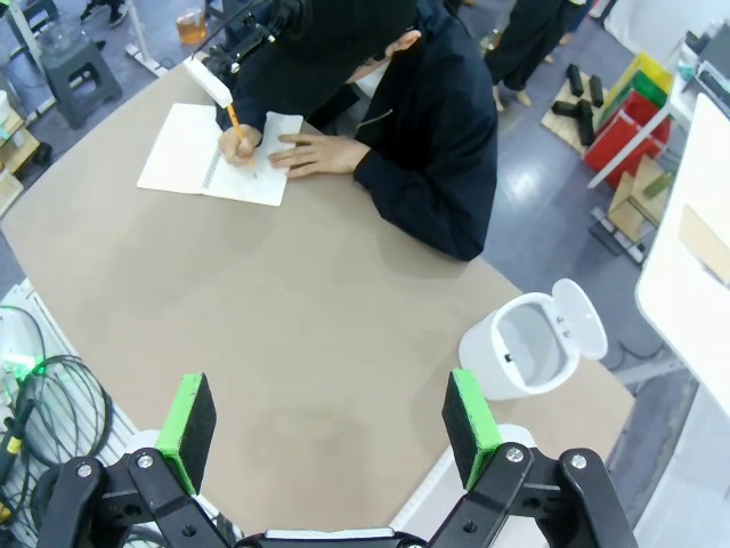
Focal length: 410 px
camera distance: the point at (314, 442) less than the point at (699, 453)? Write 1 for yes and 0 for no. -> 1
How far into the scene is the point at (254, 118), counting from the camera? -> About 67.7cm.
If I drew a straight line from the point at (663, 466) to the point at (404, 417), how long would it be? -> About 169.1cm.
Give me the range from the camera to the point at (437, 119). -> About 61.6cm.
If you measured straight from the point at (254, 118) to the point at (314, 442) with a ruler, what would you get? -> About 54.6cm.
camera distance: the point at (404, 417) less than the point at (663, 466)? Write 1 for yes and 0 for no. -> 1
